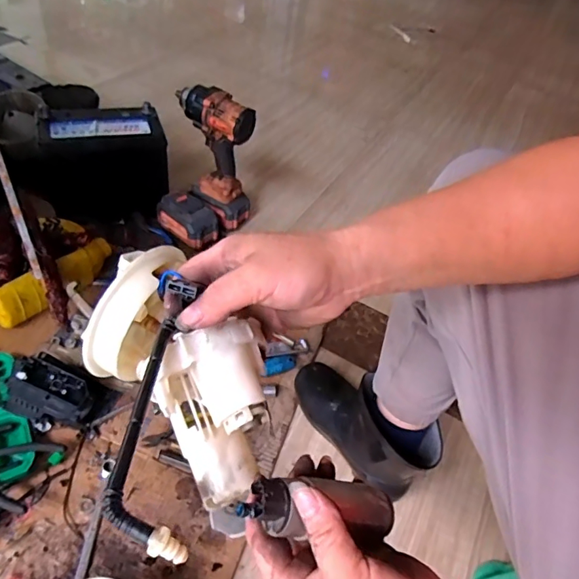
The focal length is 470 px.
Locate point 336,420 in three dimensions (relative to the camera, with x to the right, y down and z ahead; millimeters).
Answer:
(72, 203, 728)

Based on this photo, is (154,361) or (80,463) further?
(80,463)

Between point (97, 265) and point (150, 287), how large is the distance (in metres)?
0.579

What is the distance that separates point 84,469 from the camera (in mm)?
666

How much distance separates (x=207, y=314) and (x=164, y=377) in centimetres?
5.9

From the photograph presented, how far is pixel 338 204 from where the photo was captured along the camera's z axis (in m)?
1.256

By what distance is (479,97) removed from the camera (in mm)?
1906

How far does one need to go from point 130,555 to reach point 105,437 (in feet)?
0.556

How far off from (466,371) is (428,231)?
16.8 centimetres

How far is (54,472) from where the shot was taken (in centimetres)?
65.8

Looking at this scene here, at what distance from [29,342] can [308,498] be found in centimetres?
69.0

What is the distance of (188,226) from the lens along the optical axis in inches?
38.63

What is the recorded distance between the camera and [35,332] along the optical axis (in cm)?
80.5

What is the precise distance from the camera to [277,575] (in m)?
0.276

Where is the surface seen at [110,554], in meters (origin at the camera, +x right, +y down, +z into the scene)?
(-0.230, 0.339, 0.604)

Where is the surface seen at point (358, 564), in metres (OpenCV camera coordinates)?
(0.036, 0.144, 0.247)

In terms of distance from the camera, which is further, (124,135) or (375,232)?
(124,135)

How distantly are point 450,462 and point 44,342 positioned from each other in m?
0.682

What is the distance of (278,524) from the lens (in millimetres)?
276

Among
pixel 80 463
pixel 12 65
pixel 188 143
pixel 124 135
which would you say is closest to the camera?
pixel 80 463

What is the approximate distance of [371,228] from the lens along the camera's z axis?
31.6 cm

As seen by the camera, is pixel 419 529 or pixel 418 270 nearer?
pixel 418 270

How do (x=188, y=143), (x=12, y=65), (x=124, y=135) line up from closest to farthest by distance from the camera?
(x=124, y=135), (x=12, y=65), (x=188, y=143)
